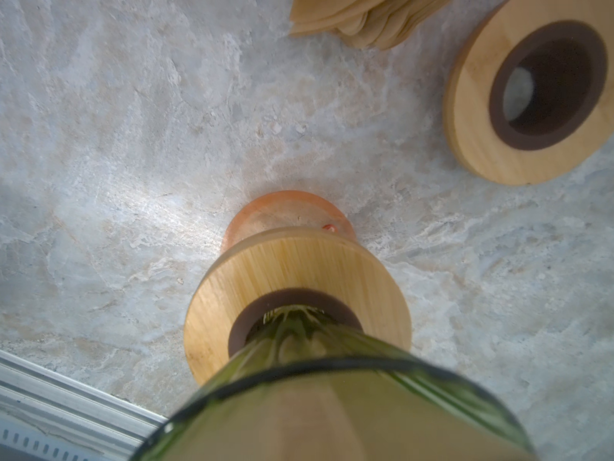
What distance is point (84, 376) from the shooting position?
0.780 feet

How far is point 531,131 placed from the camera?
0.557ft

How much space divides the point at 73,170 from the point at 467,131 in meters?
0.267

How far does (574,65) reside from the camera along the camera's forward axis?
15.9 centimetres

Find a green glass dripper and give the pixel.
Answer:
(333, 360)

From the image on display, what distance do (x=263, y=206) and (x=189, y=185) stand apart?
59 mm

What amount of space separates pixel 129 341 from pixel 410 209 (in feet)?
0.882

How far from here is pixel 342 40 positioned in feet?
0.536

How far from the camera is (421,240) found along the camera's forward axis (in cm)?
21.3

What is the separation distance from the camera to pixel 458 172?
197mm

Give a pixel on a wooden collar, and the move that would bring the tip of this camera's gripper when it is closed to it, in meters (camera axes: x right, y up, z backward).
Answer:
(293, 271), offset (0.004, 0.035, -0.007)

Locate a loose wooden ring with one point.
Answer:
(543,88)

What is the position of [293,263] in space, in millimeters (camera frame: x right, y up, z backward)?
(-6, -12, -100)

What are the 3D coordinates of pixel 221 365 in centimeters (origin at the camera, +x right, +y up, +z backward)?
(-3.9, -5.6, -11.3)

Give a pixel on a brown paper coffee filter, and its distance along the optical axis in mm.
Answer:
[313, 419], 44 mm

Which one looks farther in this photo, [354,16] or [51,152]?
[51,152]

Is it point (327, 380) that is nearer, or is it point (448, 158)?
point (327, 380)

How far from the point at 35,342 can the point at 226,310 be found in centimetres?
26.2

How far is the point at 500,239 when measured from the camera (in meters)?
0.217

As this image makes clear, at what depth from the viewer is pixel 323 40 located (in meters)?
0.163

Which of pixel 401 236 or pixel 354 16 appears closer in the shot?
pixel 354 16
